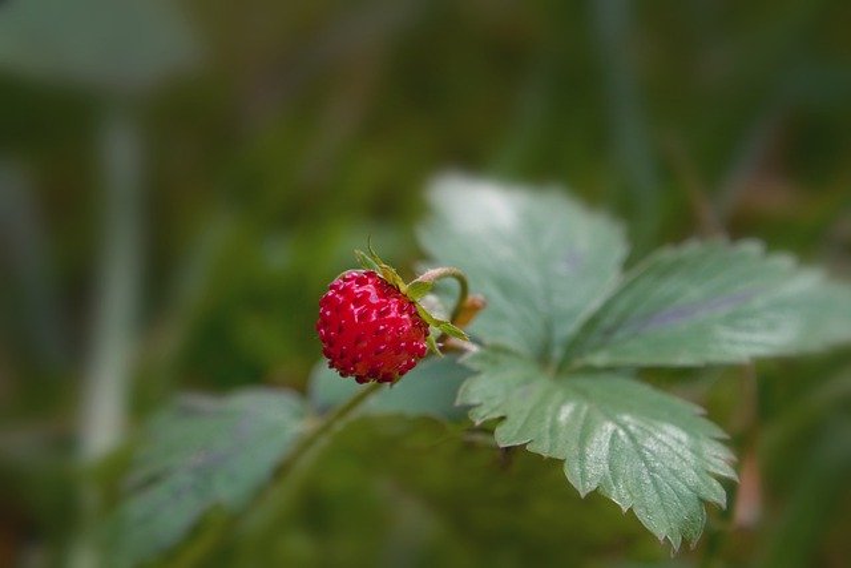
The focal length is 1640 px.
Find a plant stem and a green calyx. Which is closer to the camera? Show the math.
Plant stem: pixel (301, 462), depth ≈ 20.9 cm
Green calyx: pixel (420, 293), depth ≈ 16.0 cm
Compare the depths: 16.0 < 20.9
Closer to the camera: green calyx
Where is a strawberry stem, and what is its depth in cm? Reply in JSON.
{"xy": [448, 274], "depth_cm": 16.4}
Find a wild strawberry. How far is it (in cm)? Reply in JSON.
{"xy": [370, 329], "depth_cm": 15.7}
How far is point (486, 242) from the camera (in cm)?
20.2
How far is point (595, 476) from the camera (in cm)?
16.3
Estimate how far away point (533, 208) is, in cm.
21.5
